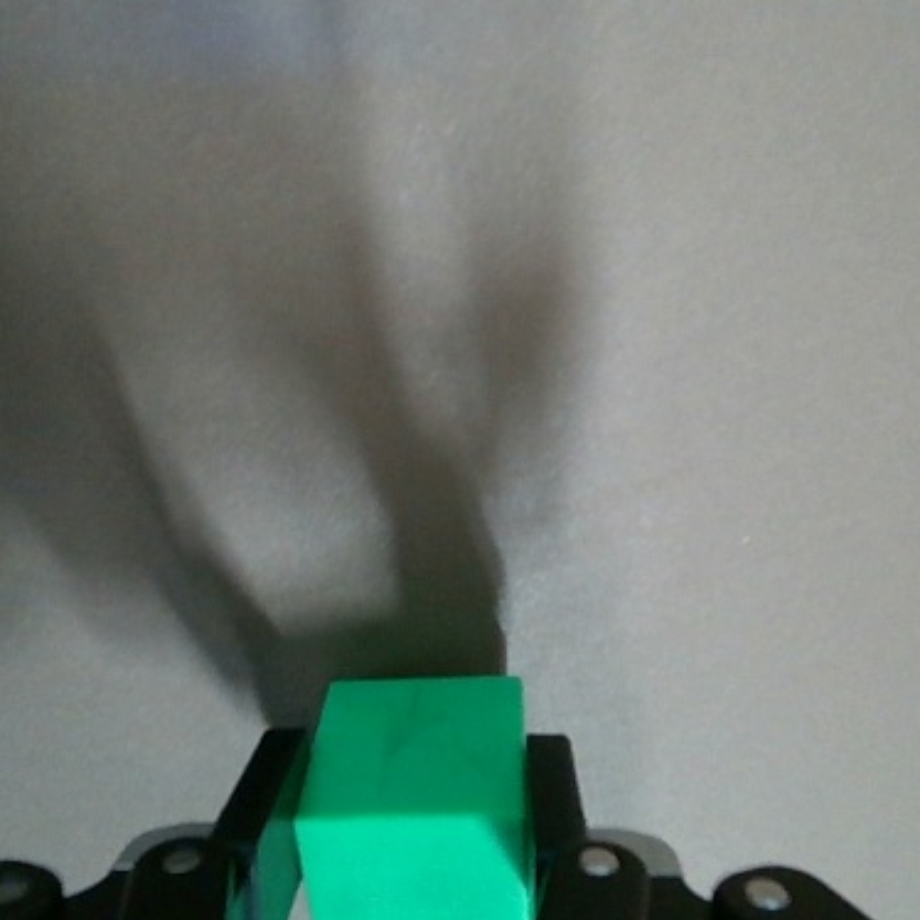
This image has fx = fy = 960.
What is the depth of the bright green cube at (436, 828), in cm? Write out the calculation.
Physical span: about 3.2 cm
Opposite edges: (296, 832), (527, 826)
Span in pixels = sqrt((527 - 296)^2 + (832 - 826)^2) = 231 px
Depth = focal length * physical span / span in pixels = 960 * 3.2 / 231 = 13.3 cm
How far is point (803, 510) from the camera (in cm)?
17.1
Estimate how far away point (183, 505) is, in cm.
15.2
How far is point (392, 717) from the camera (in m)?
0.15
